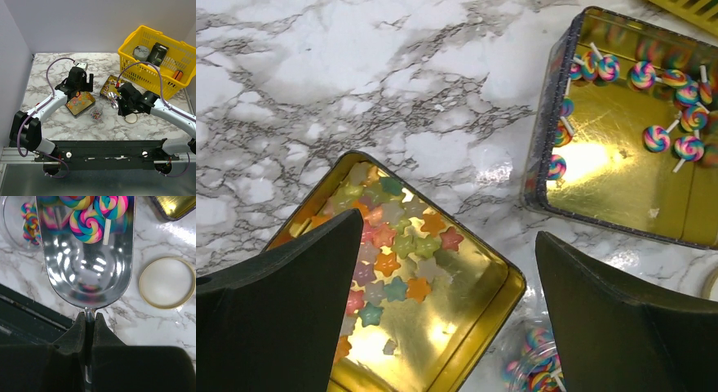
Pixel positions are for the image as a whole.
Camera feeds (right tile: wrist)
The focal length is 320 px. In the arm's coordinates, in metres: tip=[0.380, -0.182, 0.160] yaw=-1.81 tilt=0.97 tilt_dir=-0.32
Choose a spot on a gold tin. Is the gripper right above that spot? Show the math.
Gold tin: pixel (510, 282)
Spot straight below the gripper: (433, 235)
Error right in the picture ~ 0.068 m
Error up in the picture ~ -0.041 m
Picture right, in the arm's axes = (cos(yaw), sin(yaw)) = (cos(-1.81), sin(-1.81)) = (-0.237, -0.972)
Picture up, in the arm's axes = (-sin(yaw), cos(yaw)) = (0.972, -0.237)
Move = error right * picture right + error up * picture up = 0.068 * (-0.237, -0.972) + (-0.041) * (0.972, -0.237) = (-0.056, -0.056) m
Target = tip + move = (0.380, -0.182) + (-0.056, -0.056) = (0.324, -0.238) m
Length of the move = sqrt((-0.056)**2 + (-0.056)**2) = 0.079 m
Lined up (within 0.02 m)? 0.079 >= 0.02, so no
